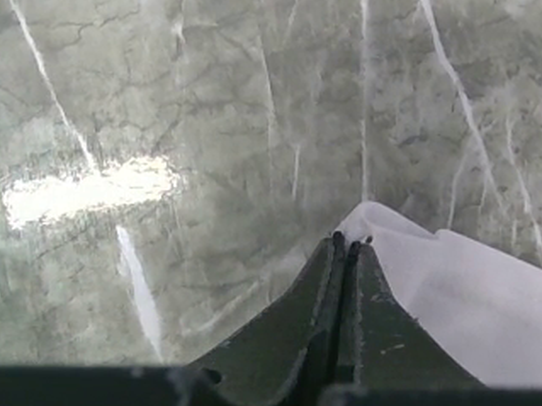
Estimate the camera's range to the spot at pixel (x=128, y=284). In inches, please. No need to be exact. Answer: 7
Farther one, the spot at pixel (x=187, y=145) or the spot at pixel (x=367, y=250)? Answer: spot at pixel (x=187, y=145)
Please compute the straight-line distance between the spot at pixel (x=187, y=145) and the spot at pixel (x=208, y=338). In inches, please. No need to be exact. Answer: 2
